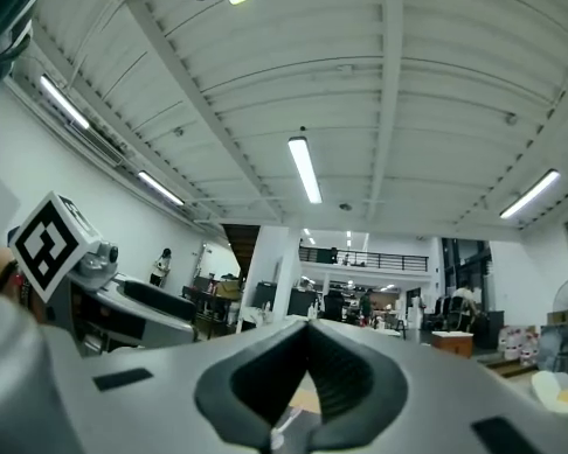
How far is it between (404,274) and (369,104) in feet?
16.127

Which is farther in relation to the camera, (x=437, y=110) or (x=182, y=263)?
(x=182, y=263)

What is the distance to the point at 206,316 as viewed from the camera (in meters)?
3.454

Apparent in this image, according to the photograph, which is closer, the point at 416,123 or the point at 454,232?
the point at 416,123

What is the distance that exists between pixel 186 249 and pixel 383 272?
19.580 feet

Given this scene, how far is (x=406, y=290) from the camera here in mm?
4801

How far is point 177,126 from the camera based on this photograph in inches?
85.53

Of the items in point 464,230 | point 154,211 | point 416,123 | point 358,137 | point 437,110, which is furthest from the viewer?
point 154,211

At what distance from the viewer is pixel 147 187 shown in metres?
4.020

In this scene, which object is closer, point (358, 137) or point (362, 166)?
point (358, 137)

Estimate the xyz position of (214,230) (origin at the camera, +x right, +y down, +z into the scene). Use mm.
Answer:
(-2045, 98, 5109)

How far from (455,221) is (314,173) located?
3128 mm

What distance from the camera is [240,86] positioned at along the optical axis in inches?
60.07

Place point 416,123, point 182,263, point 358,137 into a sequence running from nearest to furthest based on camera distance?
1. point 416,123
2. point 358,137
3. point 182,263

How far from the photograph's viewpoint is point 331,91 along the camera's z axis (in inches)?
53.96

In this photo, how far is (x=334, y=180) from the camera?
258.9 centimetres

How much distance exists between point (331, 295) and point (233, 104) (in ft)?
13.308

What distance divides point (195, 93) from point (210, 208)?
2.963 metres

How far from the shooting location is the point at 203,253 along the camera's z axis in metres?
4.801

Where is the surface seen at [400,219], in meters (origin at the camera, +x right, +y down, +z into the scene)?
(2.358, -0.154, 3.122)

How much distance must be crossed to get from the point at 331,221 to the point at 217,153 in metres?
2.510

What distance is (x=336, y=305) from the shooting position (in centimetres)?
375.0

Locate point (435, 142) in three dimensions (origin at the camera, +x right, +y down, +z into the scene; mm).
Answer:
(1646, -966, 1427)
